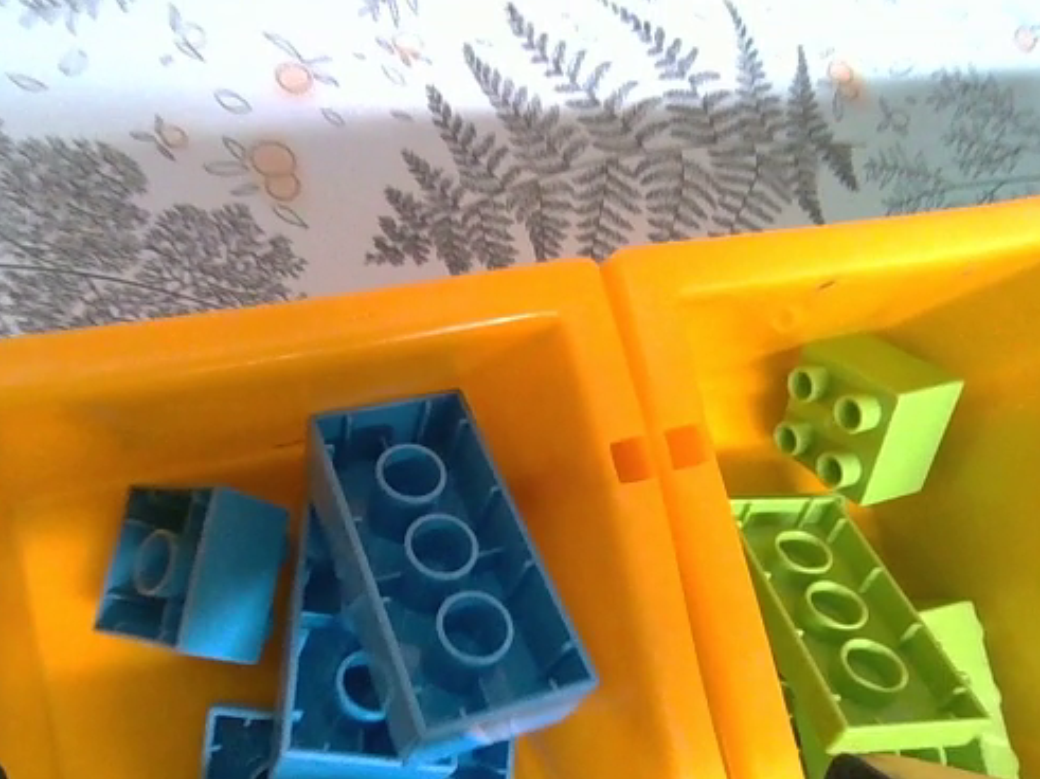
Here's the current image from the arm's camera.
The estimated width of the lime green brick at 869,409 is 3.8 centimeters.
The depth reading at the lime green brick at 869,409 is 18.8 centimeters.
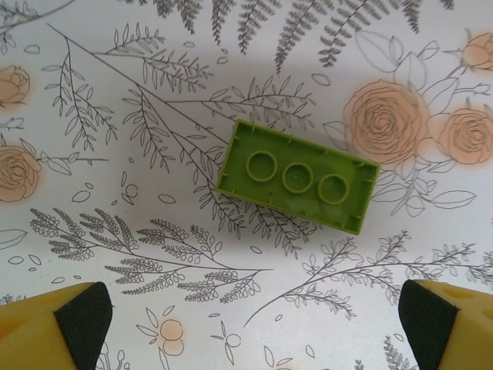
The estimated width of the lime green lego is 3.1 centimeters.
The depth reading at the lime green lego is 12.7 centimeters.
